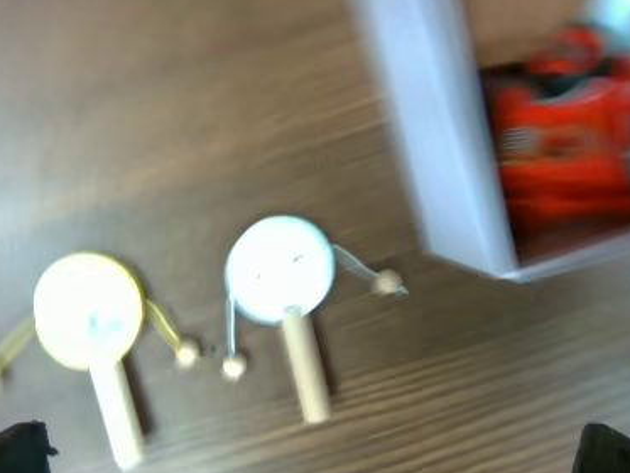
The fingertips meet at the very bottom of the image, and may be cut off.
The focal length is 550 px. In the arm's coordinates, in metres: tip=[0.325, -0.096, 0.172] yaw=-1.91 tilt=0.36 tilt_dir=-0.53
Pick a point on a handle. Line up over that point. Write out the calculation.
Handle: at (311, 391)
Going straight down, the gripper lands at: (287, 291)
Error right in the image ≈ 0.012 m
Error up in the image ≈ -0.049 m
Image right, in the arm's axes = (cos(yaw), sin(yaw)) = (cos(-1.91), sin(-1.91)) = (-0.333, -0.943)
Image up, in the arm's axes = (-sin(yaw), cos(yaw)) = (0.943, -0.333)
Move = error right * image right + error up * image up = 0.012 * (-0.333, -0.943) + (-0.049) * (0.943, -0.333) = (-0.050, 0.005) m
Goal = tip + move = (0.325, -0.096) + (-0.050, 0.005) = (0.275, -0.091) m
Length of the move = sqrt((-0.050)^2 + 0.005^2) = 0.050 m
Lined up before moving (within 0.02 m)? 0.050 >= 0.02, so no
